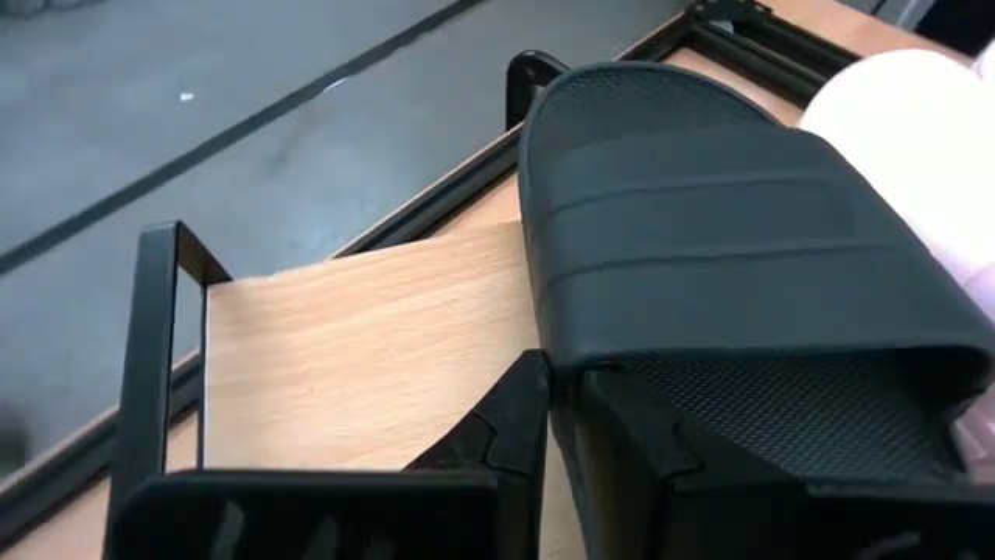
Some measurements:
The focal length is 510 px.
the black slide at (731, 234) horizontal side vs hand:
right
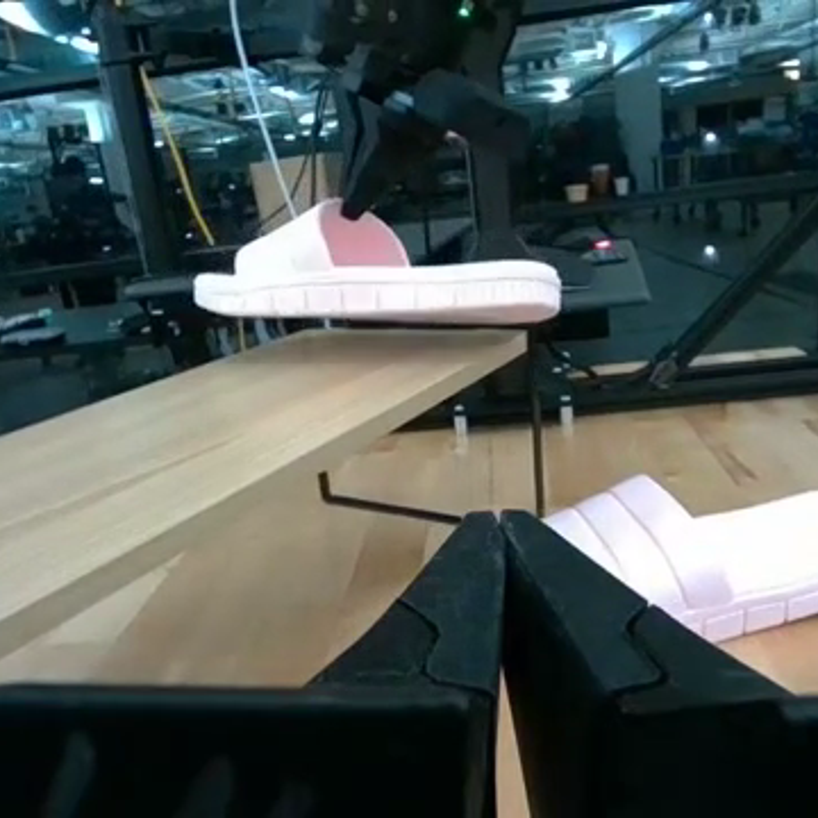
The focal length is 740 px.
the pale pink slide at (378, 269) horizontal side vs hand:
left
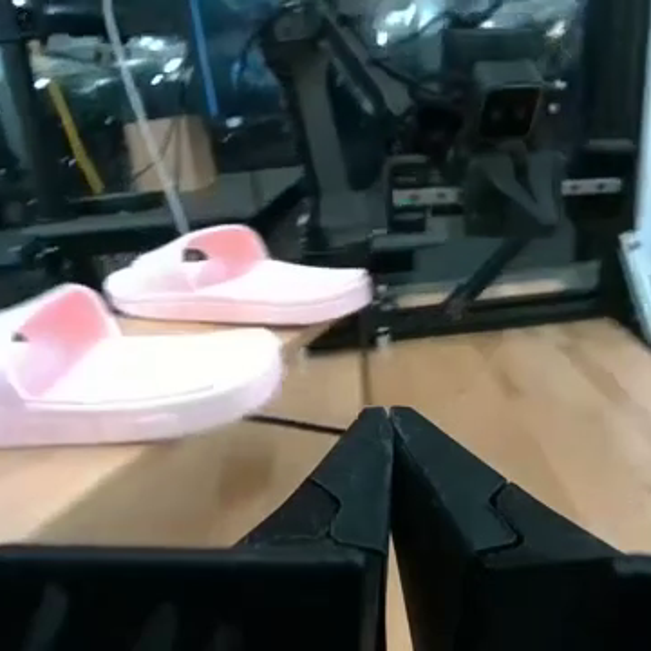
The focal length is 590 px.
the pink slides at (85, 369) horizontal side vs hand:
left
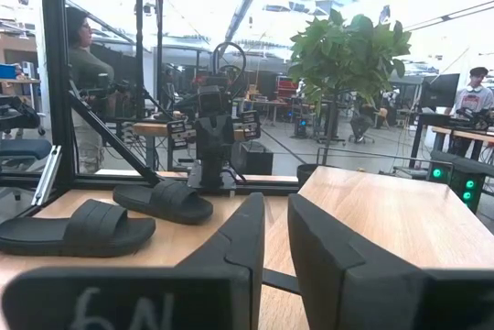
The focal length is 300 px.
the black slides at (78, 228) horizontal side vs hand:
left
